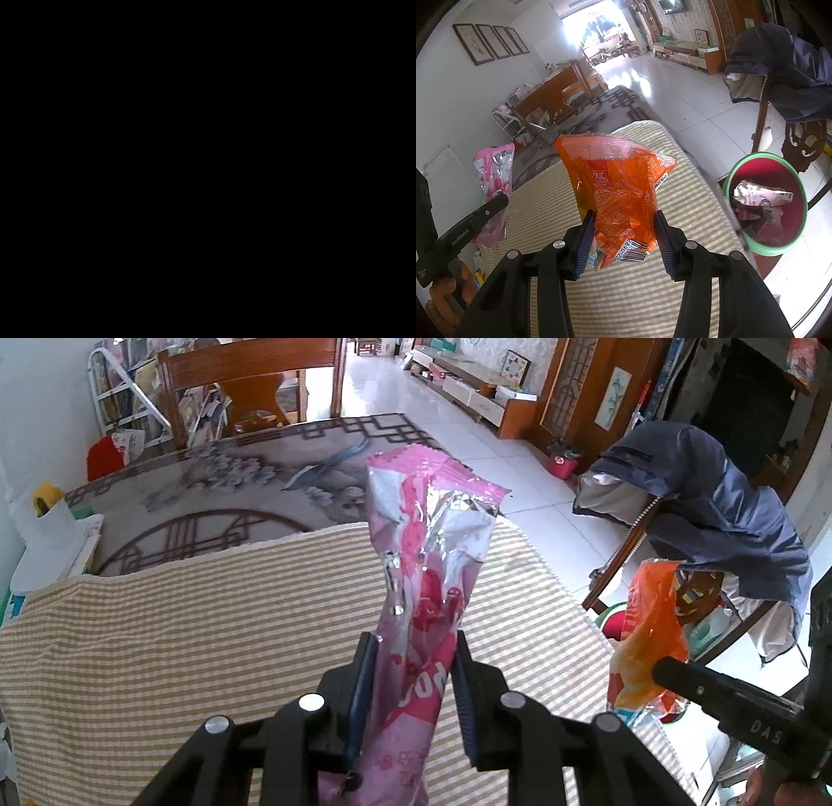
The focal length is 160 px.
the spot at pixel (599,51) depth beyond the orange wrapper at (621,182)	3904 mm.
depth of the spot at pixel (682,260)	66 mm.
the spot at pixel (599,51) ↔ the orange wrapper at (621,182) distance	5669 mm.
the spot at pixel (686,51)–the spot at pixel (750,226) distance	2826 mm.
